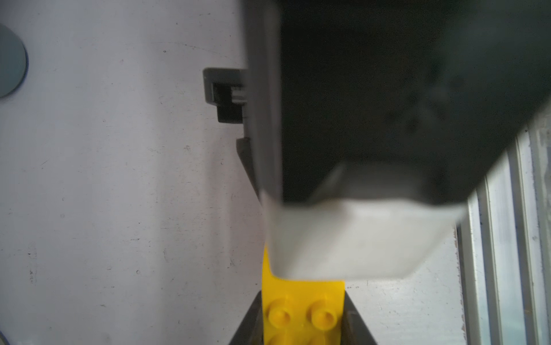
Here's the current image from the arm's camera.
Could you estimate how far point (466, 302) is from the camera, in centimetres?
16.9
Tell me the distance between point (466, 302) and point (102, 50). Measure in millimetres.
407
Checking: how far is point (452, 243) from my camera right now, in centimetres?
17.1
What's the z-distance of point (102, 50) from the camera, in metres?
0.192
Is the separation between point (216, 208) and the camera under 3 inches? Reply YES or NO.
NO.
